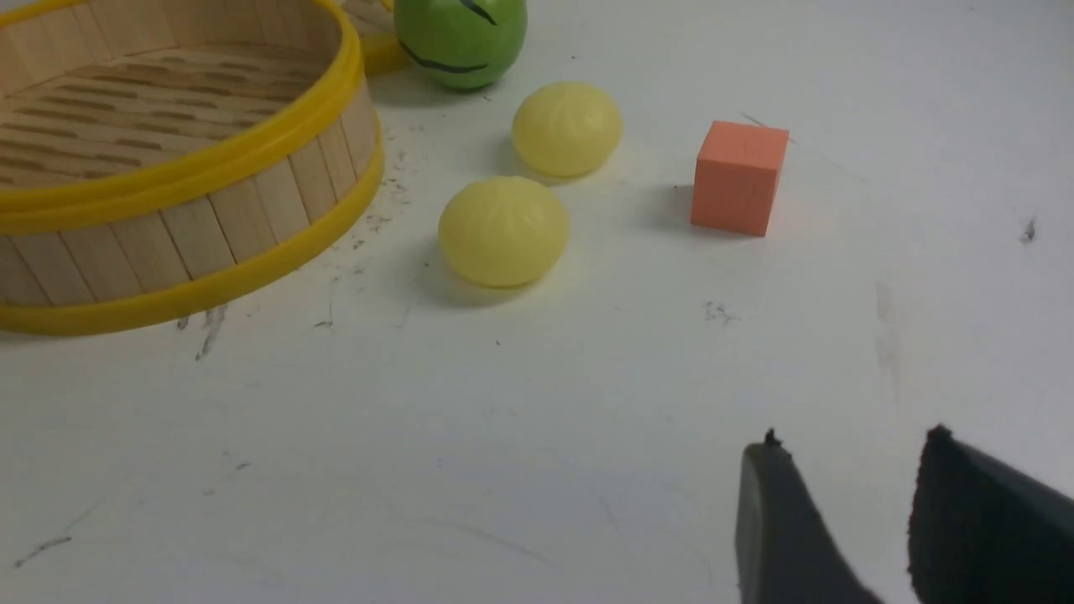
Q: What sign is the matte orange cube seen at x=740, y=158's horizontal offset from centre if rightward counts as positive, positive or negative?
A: positive
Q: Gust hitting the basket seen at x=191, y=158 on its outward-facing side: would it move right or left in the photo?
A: right
